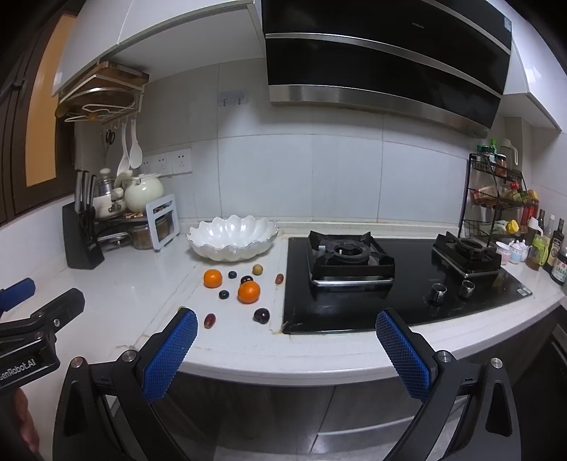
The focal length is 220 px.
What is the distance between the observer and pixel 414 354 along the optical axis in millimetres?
67

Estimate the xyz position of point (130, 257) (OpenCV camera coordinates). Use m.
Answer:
(-0.543, 0.046, 0.620)

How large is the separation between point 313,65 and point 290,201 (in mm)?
480

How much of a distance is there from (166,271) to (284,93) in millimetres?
620

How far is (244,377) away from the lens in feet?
0.936

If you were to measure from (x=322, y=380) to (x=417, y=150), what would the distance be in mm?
820

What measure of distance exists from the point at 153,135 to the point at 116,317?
0.702 m

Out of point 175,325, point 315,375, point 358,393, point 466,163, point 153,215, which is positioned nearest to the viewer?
point 175,325

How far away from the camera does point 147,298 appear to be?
16.76 inches

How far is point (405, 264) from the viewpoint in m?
0.560

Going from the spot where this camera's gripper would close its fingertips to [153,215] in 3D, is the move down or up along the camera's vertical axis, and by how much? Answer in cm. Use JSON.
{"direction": "up", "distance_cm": 13.0}

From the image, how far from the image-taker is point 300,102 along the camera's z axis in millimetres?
615

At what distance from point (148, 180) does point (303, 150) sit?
55.4cm

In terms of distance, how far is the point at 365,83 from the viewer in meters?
0.491

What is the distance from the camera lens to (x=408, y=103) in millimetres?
513

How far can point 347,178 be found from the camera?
736mm

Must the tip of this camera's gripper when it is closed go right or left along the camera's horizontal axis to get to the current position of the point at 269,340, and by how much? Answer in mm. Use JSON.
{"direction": "left", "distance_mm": 29}

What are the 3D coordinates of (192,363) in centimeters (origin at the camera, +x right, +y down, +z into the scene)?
(-14.7, 18.8, 28.3)

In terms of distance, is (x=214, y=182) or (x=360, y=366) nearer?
(x=360, y=366)

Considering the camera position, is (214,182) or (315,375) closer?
(315,375)

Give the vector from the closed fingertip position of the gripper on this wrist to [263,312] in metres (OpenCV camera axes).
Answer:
(-0.042, 0.087, 0.248)

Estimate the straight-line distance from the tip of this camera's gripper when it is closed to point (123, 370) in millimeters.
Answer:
98

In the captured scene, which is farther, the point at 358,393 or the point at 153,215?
the point at 153,215

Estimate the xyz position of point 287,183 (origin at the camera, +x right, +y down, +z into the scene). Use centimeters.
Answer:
(0.4, -21.3, 75.2)

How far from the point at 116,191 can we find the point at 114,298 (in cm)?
34.3

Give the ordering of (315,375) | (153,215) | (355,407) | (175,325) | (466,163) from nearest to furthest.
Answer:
(175,325) < (315,375) < (355,407) < (153,215) < (466,163)

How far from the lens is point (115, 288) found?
17.55 inches
